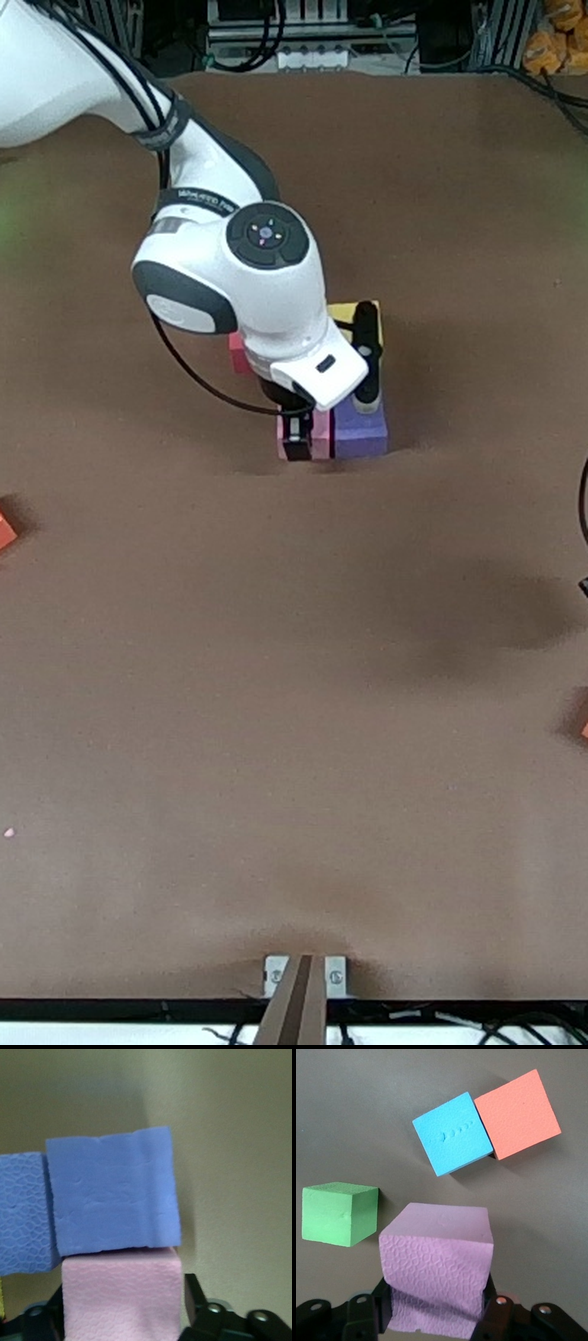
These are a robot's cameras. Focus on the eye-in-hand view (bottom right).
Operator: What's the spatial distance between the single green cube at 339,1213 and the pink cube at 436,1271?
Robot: Estimated: 6.9 in.
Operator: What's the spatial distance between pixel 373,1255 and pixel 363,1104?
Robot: Estimated: 7.8 in.
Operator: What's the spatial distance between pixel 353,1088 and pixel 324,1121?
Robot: Estimated: 2.3 in.
